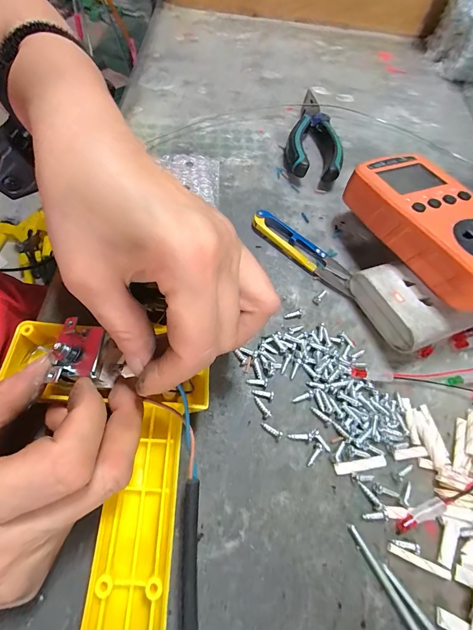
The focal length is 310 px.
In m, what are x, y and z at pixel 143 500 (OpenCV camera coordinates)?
(-0.049, 0.090, 0.166)

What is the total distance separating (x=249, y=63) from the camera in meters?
0.368

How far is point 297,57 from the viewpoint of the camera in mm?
394

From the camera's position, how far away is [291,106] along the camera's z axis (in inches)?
13.30

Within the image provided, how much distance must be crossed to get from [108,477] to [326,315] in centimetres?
17.7

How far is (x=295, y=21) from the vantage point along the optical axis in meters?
0.449

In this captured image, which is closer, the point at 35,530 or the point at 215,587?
the point at 35,530

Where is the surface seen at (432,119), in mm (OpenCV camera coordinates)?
(239, -246, 376)

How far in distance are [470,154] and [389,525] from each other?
0.381m

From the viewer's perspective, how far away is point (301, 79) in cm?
37.0

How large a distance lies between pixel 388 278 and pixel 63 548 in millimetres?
252

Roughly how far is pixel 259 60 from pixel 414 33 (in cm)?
30.3

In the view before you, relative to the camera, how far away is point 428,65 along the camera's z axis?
0.431 meters

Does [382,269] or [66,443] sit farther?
[382,269]

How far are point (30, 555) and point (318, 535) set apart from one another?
139 mm

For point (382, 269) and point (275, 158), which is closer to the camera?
point (382, 269)

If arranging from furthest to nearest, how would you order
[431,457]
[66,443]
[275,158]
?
[275,158] > [431,457] > [66,443]

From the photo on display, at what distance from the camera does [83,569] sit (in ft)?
0.535

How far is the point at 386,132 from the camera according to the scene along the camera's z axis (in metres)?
0.348

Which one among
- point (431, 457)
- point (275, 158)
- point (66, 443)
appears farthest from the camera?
point (275, 158)

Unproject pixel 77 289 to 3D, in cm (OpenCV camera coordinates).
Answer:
(-6.7, -1.2, 12.1)

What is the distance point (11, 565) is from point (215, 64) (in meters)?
0.485

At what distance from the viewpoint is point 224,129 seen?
12.20 inches
